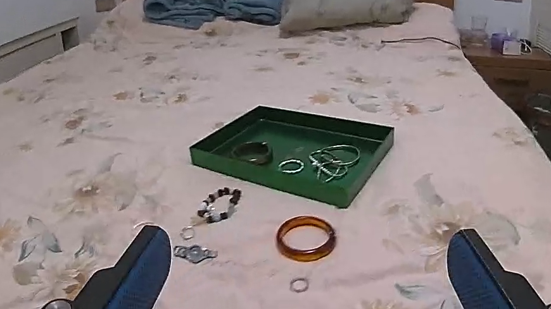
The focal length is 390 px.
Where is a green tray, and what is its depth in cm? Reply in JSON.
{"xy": [291, 133], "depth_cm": 77.0}
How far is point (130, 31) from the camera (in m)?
1.69
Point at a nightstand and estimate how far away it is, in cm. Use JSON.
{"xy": [513, 76], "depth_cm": 160.4}
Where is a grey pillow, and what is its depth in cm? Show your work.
Pixel: (308, 7)
Edges: (282, 10), (412, 5)
Size in the image = √((412 − 282)² + (10 − 5)²) = 130 px
Physical size ≈ 52.5 cm
Distance from the camera = focal length × physical size ÷ size in the image = 390 × 52.5 ÷ 130 = 157.5 cm
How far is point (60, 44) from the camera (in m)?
2.11
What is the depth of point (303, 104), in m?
0.90
